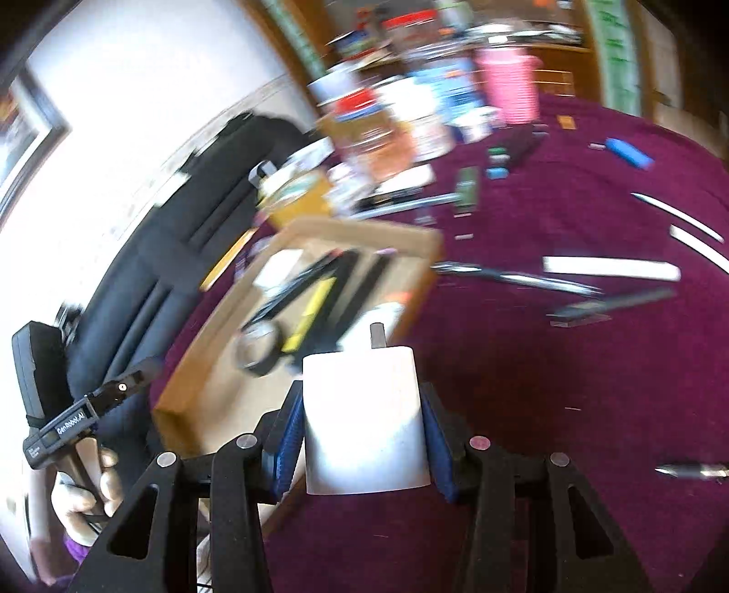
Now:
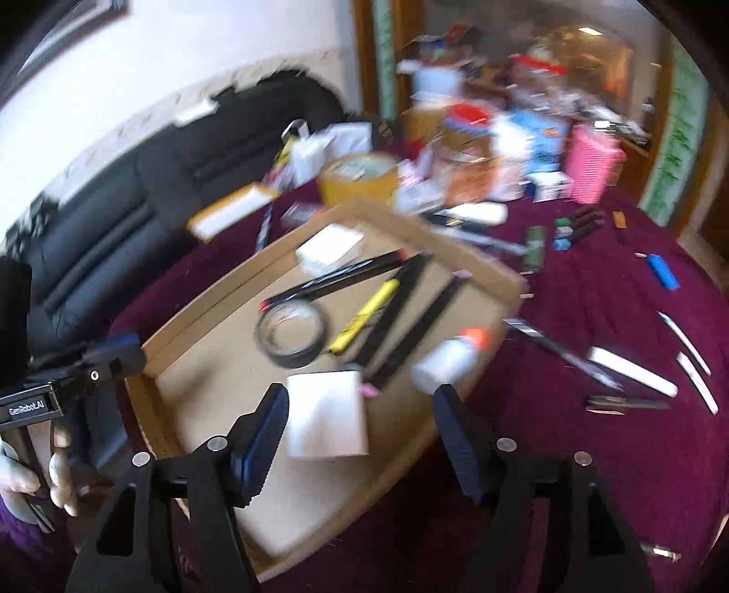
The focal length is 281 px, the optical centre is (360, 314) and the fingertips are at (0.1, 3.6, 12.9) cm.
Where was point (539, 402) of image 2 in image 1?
[490, 333]
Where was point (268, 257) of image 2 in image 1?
[236, 295]
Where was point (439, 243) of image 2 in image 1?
[358, 229]
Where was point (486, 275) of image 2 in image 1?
[401, 240]
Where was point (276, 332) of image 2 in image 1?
[248, 352]
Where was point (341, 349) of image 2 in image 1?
[295, 348]
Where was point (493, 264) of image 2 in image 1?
[406, 227]
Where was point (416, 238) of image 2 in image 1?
[343, 233]
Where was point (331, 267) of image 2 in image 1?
[281, 286]
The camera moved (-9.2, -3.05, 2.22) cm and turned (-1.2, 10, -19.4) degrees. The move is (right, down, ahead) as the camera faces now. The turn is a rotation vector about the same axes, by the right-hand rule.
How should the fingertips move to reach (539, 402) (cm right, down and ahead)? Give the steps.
Match in image 1: (490, 333)
Lens distortion: too large to triangulate
Estimated depth ≈ 18.4 cm
Right of the camera ≈ 14.4 cm
Down from the camera ≈ 7.0 cm
Offset = (right, down, depth) - fingertips = (14.4, 7.0, 18.4) - (0.1, 3.6, 12.9) = (14.3, 3.4, 5.5) cm
Between the fingers? no
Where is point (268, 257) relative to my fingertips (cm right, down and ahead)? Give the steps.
Match in image 1: (236, 295)
Lens distortion: too large to triangulate
Estimated depth ≈ 25.9 cm
Right of the camera ≈ -8.9 cm
Down from the camera ≈ -5.6 cm
Offset = (right, down, depth) - fingertips = (-8.9, -5.6, 25.9) - (0.1, 3.6, 12.9) = (-9.0, -9.2, 13.0) cm
Between the fingers? no
